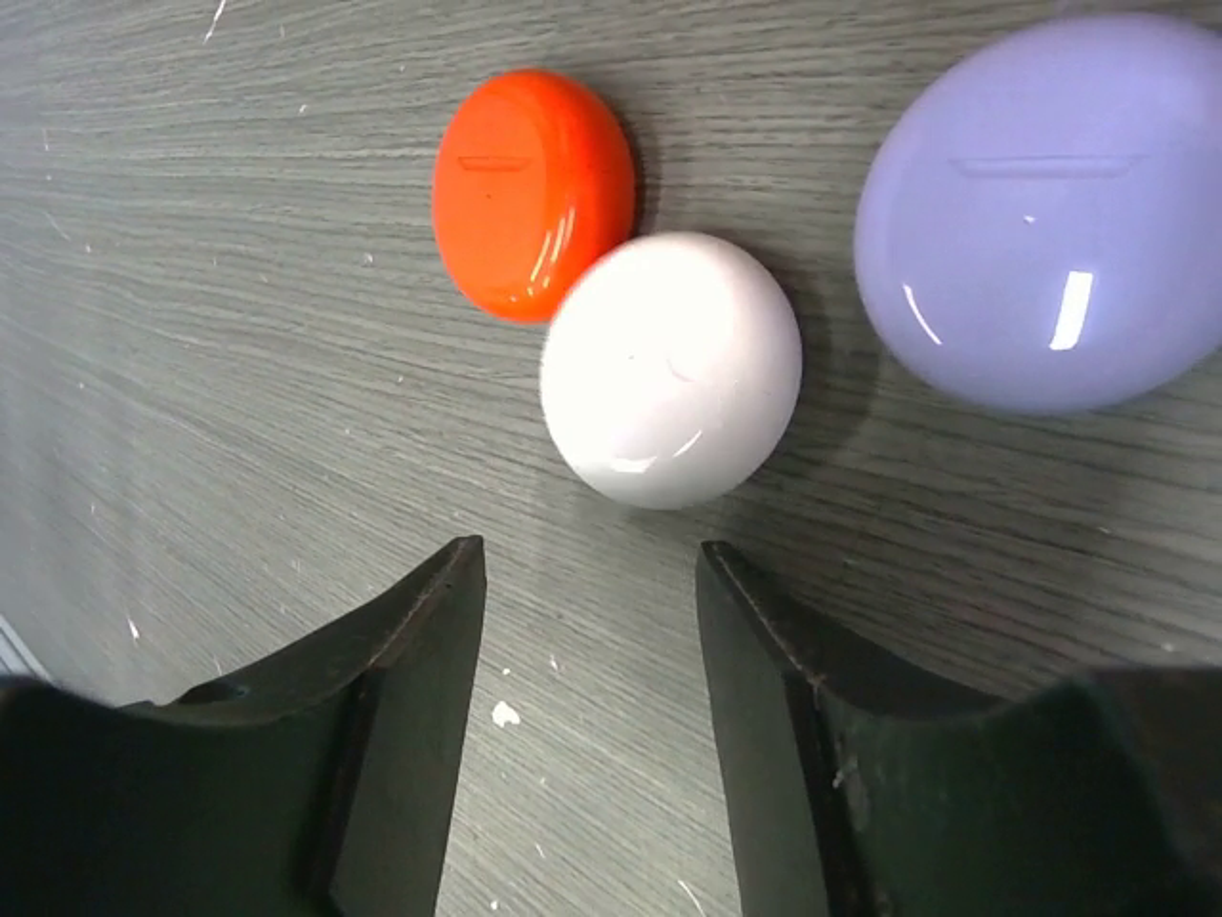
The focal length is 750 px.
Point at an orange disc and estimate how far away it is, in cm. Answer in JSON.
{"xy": [531, 176], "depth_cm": 13.9}
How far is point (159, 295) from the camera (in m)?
0.301
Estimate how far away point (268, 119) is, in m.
0.232
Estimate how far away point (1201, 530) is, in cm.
10.0
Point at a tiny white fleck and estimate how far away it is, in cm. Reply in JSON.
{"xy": [503, 715], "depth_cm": 20.0}
